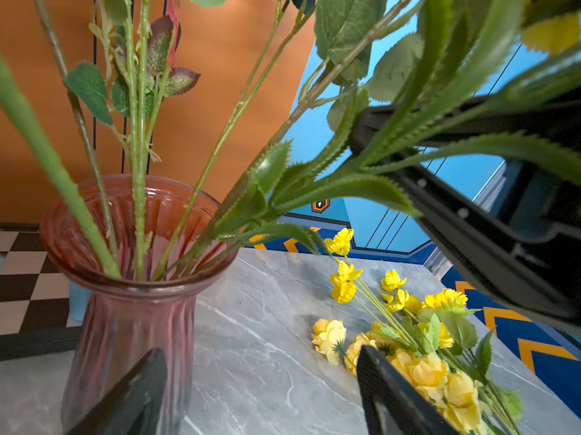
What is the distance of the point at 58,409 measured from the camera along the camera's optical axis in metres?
0.21

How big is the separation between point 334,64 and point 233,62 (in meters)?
0.27

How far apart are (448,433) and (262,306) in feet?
1.18

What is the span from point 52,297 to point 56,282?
20 millimetres

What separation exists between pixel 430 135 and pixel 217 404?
0.31m

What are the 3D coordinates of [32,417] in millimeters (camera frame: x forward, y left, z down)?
(199, 225, 164)

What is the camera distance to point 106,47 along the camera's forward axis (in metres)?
0.13

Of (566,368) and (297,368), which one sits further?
(566,368)

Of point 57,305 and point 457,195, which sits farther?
point 57,305

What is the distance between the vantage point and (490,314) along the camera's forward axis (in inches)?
27.21

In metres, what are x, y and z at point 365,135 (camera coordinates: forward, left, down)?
(0.102, -0.028, -0.030)

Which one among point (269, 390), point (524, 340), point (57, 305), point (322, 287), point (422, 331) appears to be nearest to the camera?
point (57, 305)

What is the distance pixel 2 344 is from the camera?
207 millimetres

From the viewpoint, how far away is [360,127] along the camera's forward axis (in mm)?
103

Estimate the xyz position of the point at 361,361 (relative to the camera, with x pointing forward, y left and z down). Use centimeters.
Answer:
(10.0, -2.6, 5.1)

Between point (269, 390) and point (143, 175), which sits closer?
point (143, 175)

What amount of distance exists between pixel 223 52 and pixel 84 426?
0.39m

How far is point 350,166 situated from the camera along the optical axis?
0.10 metres

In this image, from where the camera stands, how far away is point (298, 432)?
0.28 metres

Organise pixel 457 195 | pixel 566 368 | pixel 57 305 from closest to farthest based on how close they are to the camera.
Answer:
pixel 457 195 < pixel 57 305 < pixel 566 368

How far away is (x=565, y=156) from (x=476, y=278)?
0.129ft

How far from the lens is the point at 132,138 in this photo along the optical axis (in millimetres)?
144

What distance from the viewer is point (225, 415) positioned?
266 mm
